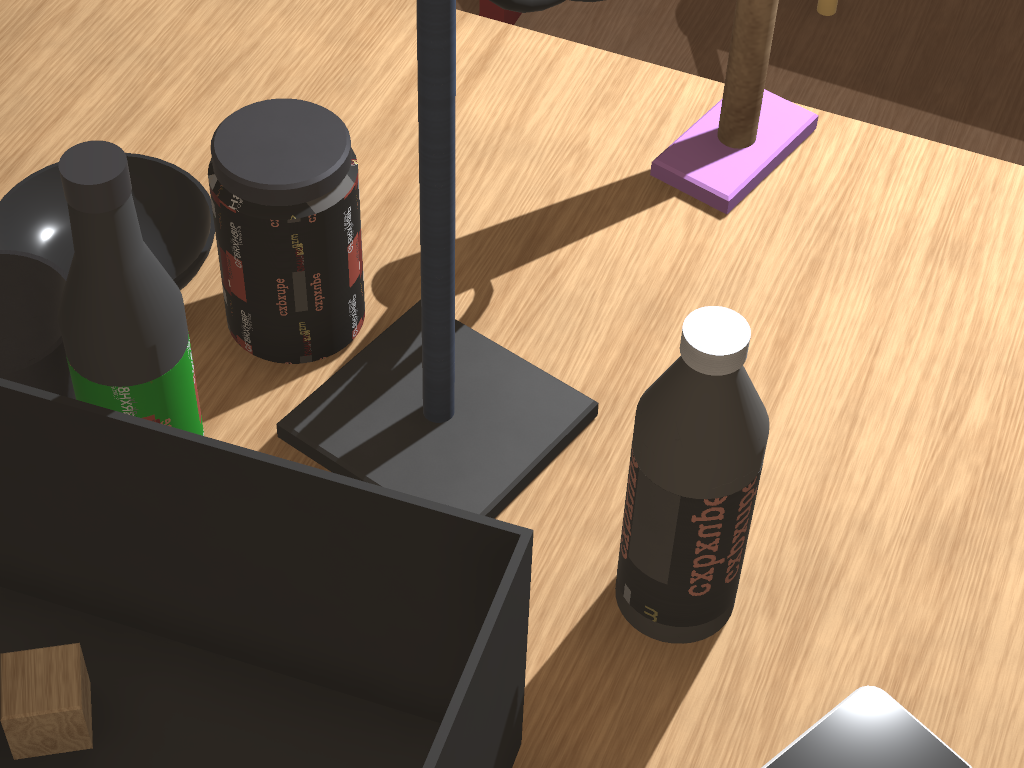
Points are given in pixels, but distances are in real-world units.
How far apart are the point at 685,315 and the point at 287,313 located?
23.8 cm

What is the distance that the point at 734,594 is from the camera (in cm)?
91.6

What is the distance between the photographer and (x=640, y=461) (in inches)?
33.09

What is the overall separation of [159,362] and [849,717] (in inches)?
14.81

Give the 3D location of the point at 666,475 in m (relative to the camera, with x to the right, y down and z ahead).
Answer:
(0.071, 0.042, 0.828)

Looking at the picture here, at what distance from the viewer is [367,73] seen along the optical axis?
1.22m

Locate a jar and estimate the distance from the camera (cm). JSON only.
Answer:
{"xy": [288, 230], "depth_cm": 95.7}

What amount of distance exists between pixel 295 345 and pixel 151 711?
0.23 m

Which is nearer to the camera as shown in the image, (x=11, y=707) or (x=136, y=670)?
(x=11, y=707)

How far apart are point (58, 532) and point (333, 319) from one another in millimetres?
217

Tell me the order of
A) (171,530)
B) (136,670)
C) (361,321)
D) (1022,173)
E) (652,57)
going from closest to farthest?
(171,530) → (136,670) → (361,321) → (1022,173) → (652,57)

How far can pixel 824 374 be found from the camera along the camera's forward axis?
1.05 m

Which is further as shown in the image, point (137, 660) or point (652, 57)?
point (652, 57)

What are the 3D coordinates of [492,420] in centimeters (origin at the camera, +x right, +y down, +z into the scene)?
(-1.1, 2.0, 99.7)

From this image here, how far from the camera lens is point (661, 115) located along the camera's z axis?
47.20 inches

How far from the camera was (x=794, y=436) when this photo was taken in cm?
101.5

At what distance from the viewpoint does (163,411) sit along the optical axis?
89.6 centimetres

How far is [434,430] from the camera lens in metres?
0.99
